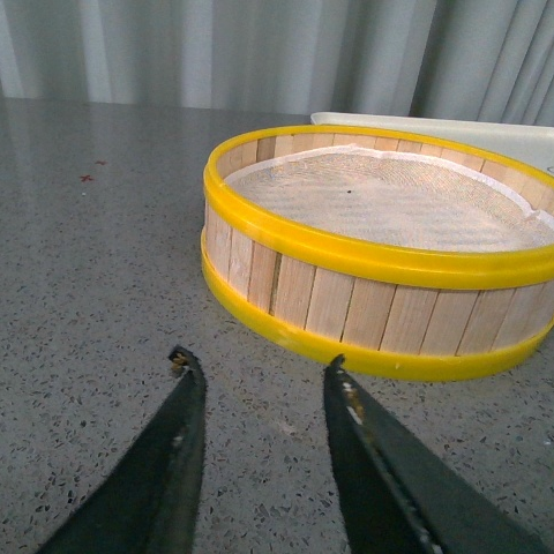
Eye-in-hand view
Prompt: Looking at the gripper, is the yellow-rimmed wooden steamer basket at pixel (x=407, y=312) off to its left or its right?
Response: Right for the yellow-rimmed wooden steamer basket at pixel (x=407, y=312).

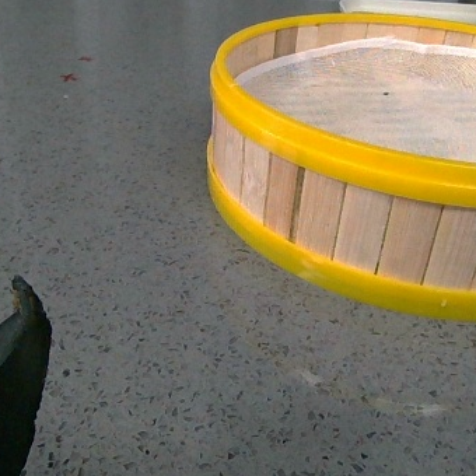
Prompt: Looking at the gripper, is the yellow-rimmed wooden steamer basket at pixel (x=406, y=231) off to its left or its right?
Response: Right for the yellow-rimmed wooden steamer basket at pixel (x=406, y=231).

